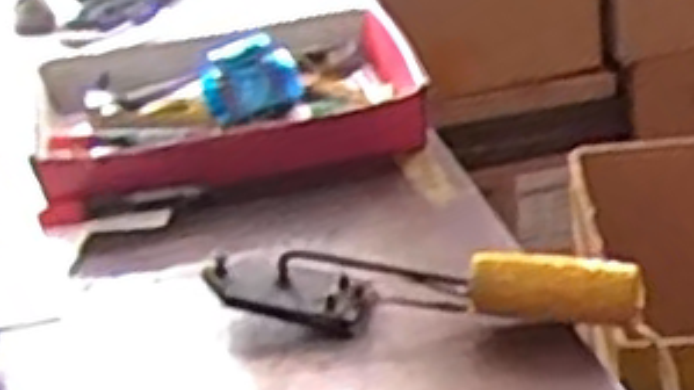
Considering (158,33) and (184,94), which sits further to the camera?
(158,33)

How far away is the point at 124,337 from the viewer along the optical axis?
907 millimetres

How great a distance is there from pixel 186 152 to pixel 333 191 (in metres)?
0.12

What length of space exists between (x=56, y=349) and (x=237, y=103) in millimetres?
370

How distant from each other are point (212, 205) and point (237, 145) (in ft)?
0.17

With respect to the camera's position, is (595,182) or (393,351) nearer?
(393,351)

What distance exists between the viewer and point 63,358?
89.4 cm

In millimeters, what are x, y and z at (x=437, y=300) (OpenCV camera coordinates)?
(56, 66, 861)

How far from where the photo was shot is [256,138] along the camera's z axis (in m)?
1.06

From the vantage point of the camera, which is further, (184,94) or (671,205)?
(671,205)

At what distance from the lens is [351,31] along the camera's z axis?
1316mm

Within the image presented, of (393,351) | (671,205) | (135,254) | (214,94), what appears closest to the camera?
(393,351)

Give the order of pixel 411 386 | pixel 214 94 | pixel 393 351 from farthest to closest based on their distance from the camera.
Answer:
pixel 214 94 → pixel 393 351 → pixel 411 386

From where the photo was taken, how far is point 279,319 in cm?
87.3

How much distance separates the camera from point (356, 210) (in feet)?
3.39

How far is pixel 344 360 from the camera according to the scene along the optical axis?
0.86 metres

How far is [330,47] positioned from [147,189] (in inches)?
12.26

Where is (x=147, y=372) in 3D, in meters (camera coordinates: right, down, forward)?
(-0.123, 0.110, 0.854)

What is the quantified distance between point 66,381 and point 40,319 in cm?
8.2

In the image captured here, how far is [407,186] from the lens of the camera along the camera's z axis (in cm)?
106.1

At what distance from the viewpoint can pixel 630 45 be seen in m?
2.46

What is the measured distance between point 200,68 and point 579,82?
141.1 cm

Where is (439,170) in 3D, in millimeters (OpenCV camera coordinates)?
(72, -19, 1078)
